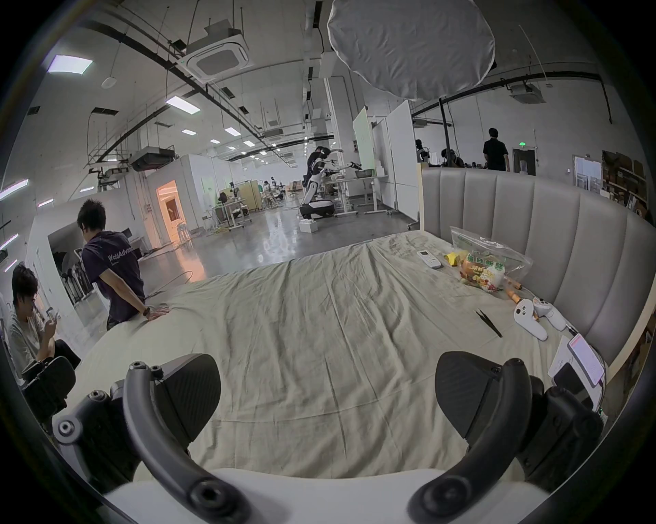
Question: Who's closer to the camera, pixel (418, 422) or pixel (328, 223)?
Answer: Pixel (418, 422) is closest.

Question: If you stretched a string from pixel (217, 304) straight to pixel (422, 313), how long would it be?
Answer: Close to 0.726 m.

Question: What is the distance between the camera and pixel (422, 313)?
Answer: Approximately 0.471 m.

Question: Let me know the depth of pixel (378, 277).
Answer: Somewhere near 0.672 m.

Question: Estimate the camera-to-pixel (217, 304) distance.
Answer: 0.682 m, roughly.

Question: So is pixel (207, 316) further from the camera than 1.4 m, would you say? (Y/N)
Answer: N

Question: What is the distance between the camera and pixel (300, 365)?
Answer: Roughly 0.395 m from the viewpoint.

